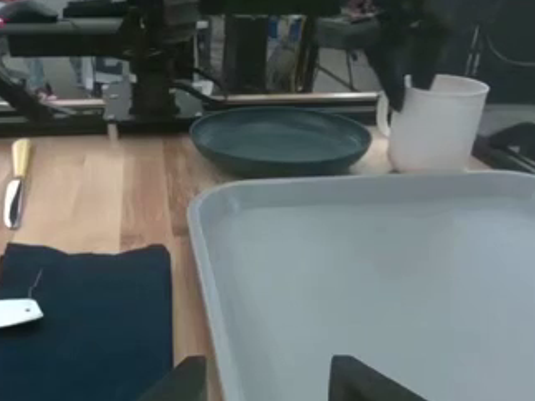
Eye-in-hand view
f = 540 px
How far must I push the gripper forward so the fingertips line up with the tray at <510, 297>, in meters?
Answer:
0.25
Determine the left-right offset of the tray at <510, 297> from the fingertips. Answer in meters.
Answer:
right 0.19
